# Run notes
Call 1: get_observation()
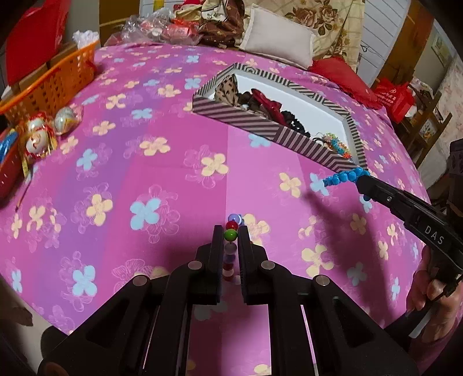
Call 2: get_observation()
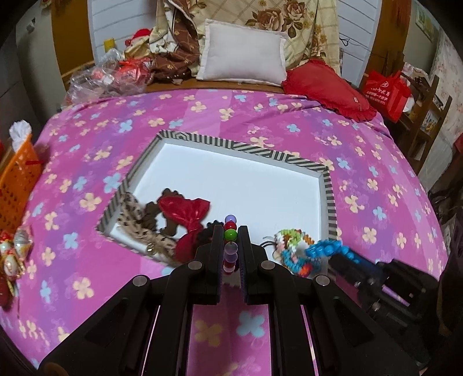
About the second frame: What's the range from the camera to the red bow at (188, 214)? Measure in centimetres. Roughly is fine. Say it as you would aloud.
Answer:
Twenty-three centimetres.
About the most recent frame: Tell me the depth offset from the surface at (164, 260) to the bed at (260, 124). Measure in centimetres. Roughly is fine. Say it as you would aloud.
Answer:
Twenty centimetres.
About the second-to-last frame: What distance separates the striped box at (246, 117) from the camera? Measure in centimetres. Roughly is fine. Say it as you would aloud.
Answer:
Twenty-six centimetres.
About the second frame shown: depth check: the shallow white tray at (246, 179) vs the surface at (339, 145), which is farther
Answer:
The surface at (339, 145).
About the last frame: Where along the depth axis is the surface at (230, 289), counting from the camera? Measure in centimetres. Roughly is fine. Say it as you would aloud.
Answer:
Twenty centimetres.
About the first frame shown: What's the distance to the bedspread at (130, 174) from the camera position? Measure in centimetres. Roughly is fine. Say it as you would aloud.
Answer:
Twenty centimetres.
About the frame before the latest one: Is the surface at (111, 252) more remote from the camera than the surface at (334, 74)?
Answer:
No.
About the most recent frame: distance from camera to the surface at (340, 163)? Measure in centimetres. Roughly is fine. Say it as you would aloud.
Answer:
Thirty-six centimetres.
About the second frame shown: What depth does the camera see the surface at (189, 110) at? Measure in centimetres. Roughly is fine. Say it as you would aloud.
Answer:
Forty-three centimetres.
